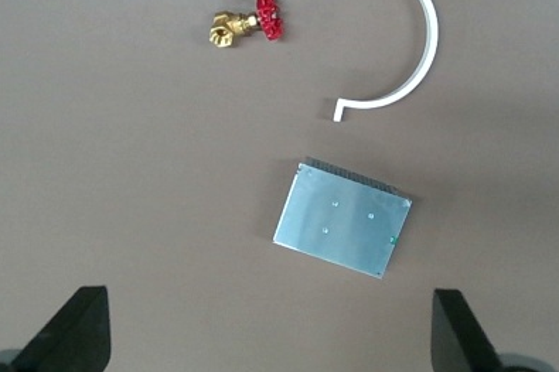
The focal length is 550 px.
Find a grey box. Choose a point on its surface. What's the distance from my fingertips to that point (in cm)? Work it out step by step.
Where the fingertips would meet: at (270, 319), depth ≈ 16.4 cm
Grey box: at (343, 218), depth ≈ 60.6 cm
Forward = object depth - fingertip depth = 60.6 - 16.4 = 44.2 cm
Right of the fingertips ≈ 5.3 cm
Down from the fingertips ≈ 5.5 cm
Straight-line distance = √(forward² + right² + down²) = √(44.2² + 5.3² + 5.5²) = 44.9 cm
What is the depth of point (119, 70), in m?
0.629
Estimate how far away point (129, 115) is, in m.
0.637
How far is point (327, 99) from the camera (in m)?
0.624
